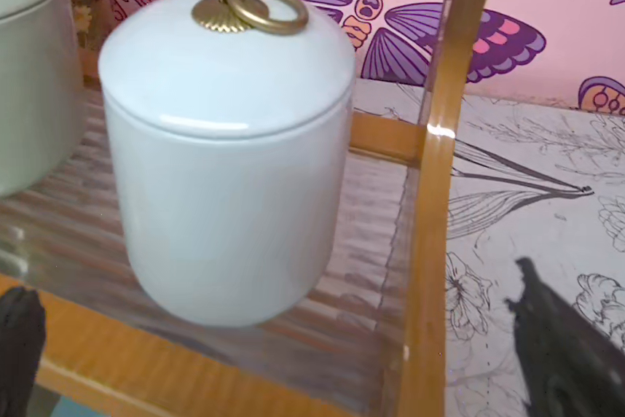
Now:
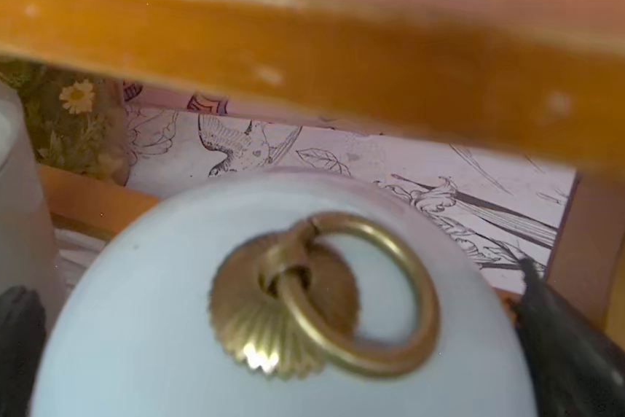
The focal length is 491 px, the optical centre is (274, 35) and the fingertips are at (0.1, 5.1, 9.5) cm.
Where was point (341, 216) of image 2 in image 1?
out of view
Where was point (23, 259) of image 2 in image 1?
[63, 91]
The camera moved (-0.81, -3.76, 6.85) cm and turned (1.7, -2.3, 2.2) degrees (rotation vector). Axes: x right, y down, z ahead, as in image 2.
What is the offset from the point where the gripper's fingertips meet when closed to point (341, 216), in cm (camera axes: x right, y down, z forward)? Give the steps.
Match in image 1: out of view, so can't triangulate
Depth by eye ≈ 8.0 cm
Right of the camera ≈ 1.1 cm
Down from the camera ≈ 2.7 cm
Offset = (right, down, depth) − fingertips = (1.1, 2.7, 8.0) − (0.1, 5.1, 9.5) = (1.0, -2.4, -1.5) cm
Would closing now pinch that exact spot? no
